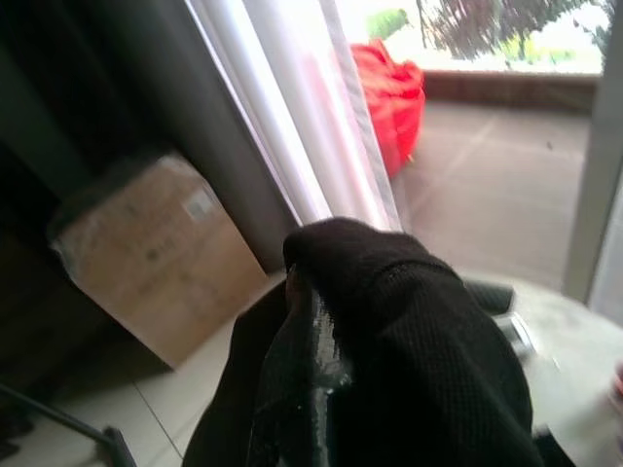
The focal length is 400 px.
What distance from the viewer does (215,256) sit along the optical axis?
42.37 inches

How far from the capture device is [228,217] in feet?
3.470

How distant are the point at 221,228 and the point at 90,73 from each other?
1.556ft

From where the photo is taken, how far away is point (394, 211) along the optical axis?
0.994 m

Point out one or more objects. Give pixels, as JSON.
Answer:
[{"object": "garment", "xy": [409, 320]}]

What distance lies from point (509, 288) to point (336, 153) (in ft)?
1.612

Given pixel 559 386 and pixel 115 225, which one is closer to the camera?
pixel 559 386

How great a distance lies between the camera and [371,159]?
2.934 ft

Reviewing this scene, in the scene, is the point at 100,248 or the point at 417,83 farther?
the point at 417,83

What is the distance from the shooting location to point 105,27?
0.841 meters

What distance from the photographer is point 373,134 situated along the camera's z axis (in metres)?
0.841

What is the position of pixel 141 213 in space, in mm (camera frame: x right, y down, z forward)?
(-392, -43, 918)

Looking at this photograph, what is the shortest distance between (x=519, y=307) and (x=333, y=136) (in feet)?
1.707

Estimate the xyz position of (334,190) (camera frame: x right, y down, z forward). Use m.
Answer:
(0.052, -0.099, 0.938)

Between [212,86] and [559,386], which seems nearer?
[559,386]

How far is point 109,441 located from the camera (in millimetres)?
989

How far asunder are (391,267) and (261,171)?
1.003 metres

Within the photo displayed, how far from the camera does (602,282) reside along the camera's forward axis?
2.104 feet
